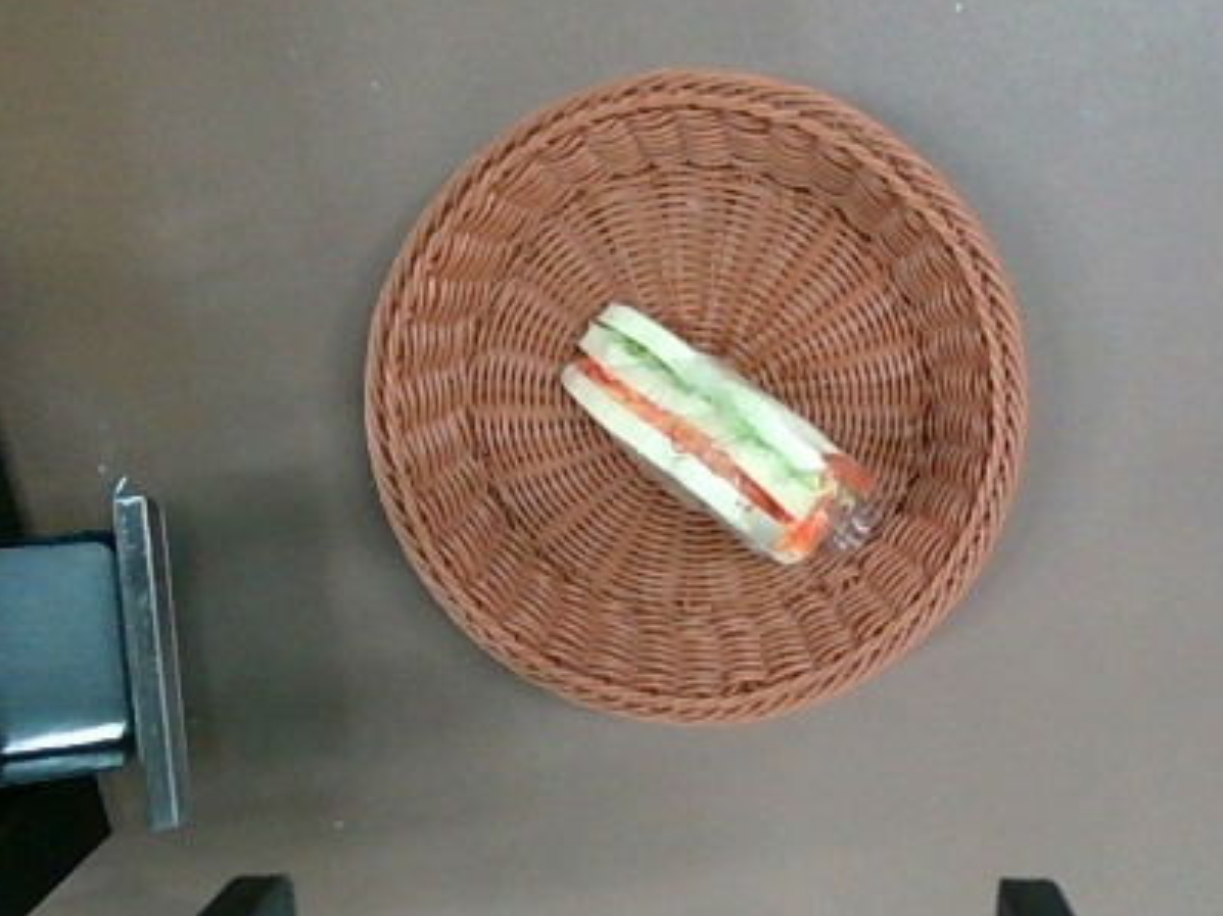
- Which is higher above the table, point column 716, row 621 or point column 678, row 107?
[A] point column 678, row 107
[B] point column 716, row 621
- [A]
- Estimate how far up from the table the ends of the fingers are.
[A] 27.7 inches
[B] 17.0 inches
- [B]
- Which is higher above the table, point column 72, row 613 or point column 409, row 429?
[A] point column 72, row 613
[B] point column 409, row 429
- [A]
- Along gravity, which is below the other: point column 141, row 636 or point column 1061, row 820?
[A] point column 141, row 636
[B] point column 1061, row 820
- [B]
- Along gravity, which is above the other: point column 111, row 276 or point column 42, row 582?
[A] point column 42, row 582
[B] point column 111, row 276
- [A]
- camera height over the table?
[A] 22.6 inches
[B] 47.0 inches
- [A]
